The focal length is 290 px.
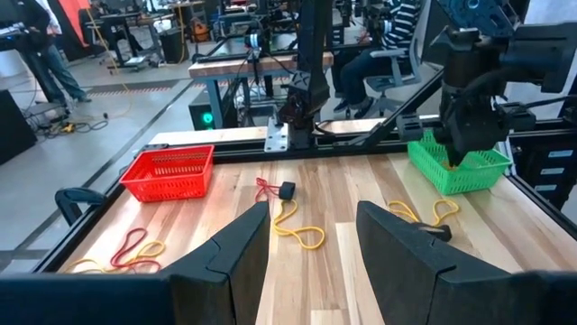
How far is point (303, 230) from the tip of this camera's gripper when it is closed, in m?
0.348

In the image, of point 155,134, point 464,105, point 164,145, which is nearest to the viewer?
point 464,105

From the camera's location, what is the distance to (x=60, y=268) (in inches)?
16.55

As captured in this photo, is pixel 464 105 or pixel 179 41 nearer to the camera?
pixel 464 105

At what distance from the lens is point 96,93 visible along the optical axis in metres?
4.366

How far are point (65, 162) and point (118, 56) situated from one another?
11.657 ft

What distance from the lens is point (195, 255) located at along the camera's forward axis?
2.58 inches

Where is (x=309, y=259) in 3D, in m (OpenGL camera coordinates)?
(0.027, -0.129, -0.400)

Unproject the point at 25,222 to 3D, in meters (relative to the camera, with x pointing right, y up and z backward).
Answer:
(-1.747, -0.379, -1.908)

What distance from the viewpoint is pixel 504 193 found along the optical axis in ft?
1.574

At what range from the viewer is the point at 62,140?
3035 mm

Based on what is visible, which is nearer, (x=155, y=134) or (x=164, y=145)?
(x=164, y=145)

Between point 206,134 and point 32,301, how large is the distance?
771mm

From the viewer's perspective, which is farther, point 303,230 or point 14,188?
point 14,188

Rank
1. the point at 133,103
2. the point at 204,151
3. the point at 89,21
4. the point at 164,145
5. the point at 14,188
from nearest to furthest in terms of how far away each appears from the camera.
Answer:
the point at 204,151
the point at 164,145
the point at 14,188
the point at 133,103
the point at 89,21

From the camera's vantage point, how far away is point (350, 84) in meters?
2.340

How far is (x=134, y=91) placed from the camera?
4.345m

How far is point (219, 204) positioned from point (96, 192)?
223 mm

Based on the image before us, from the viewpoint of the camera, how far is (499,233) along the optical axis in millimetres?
410

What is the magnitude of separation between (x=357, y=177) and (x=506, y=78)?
276 mm

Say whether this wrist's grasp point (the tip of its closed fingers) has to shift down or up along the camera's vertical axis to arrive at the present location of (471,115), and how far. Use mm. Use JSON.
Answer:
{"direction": "up", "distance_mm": 86}

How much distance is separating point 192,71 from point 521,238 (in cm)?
155.6

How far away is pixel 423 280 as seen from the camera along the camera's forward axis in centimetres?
6.4

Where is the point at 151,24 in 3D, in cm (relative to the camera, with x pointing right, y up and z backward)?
(-250.2, 253.3, -523.7)

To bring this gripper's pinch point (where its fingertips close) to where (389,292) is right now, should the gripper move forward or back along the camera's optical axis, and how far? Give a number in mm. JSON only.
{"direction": "back", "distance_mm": 29}

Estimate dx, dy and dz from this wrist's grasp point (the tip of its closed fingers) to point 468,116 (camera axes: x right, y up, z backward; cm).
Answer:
(22.8, 8.5, -27.9)

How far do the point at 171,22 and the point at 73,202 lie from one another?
587.1cm
